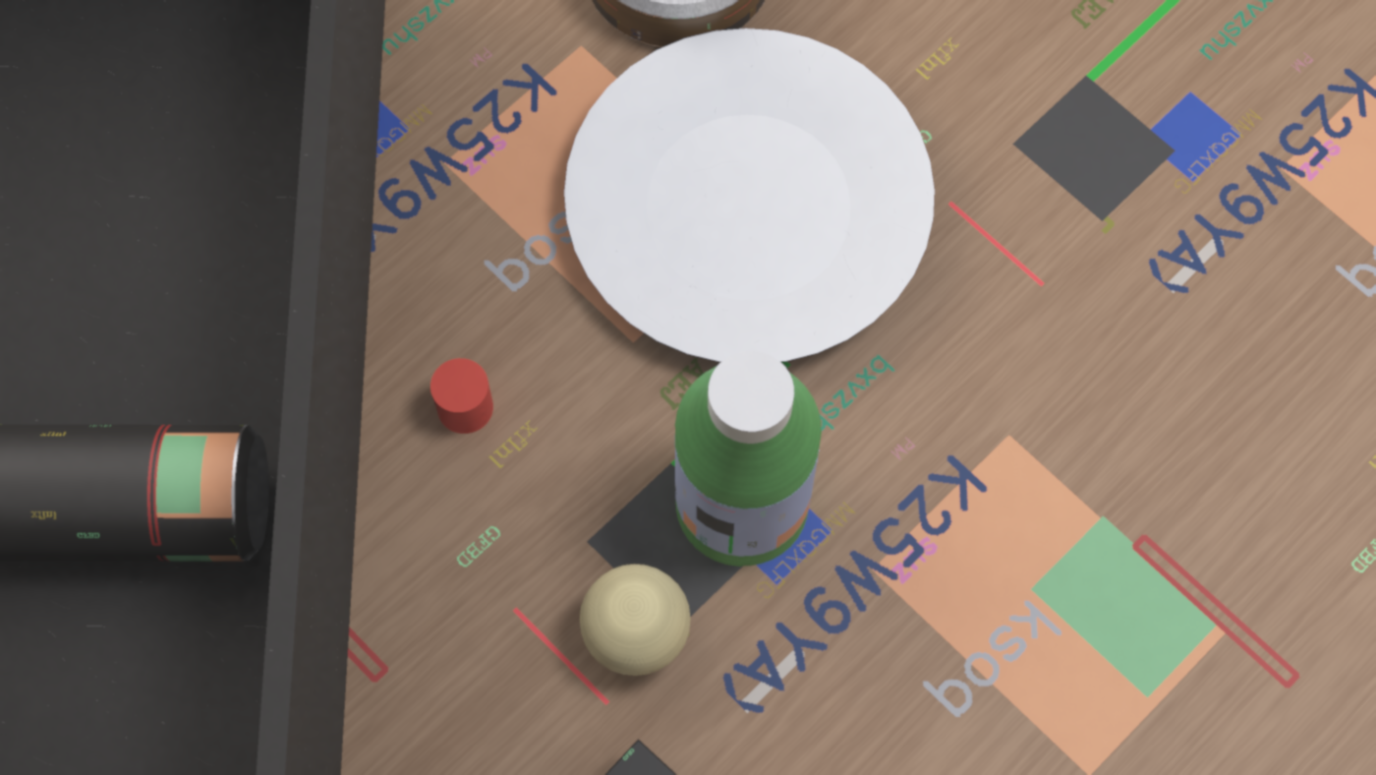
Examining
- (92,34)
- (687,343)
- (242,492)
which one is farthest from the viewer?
(92,34)

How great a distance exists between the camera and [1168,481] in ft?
2.965

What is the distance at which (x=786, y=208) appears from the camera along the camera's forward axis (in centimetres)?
94.2

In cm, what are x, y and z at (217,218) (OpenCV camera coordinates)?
(-19.9, -7.1, 94.1)

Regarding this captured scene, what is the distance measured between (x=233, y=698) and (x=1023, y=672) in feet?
1.016

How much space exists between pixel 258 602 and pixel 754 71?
1.003 ft

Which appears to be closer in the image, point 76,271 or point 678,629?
point 678,629

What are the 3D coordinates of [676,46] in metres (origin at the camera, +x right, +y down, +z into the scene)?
(-0.005, -0.146, 0.953)

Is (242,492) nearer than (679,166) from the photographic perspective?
Yes

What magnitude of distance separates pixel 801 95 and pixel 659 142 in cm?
6.4

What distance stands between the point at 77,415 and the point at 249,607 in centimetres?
11.1

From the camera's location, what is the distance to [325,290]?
0.822 m

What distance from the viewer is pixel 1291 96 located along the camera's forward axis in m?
0.966

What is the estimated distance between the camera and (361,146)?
0.910 metres

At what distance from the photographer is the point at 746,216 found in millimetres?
941

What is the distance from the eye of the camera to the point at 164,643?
0.876 meters

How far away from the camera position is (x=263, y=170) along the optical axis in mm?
949
